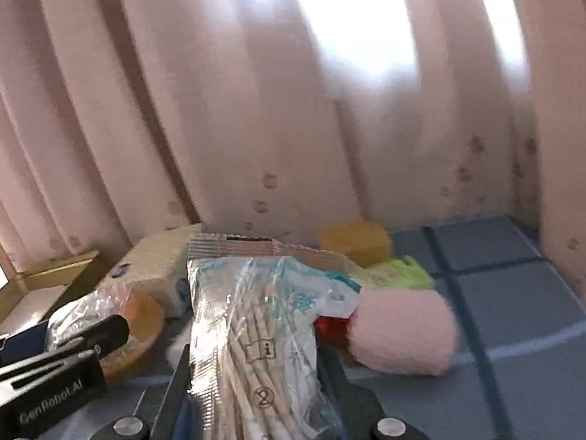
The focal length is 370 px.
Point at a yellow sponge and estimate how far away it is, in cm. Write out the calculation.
Location: (364, 242)
Endpoints: (319, 244), (391, 244)
Apparent size = 391 - 319 = 72 px
Physical size ~ 6.5 cm
Depth = focal length * physical size / apparent size = 370 * 6.5 / 72 = 33.4 cm
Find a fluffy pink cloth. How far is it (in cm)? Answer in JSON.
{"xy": [398, 329], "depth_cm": 22.0}
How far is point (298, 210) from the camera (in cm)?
42.3
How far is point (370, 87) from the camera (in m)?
0.34
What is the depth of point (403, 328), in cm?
21.9
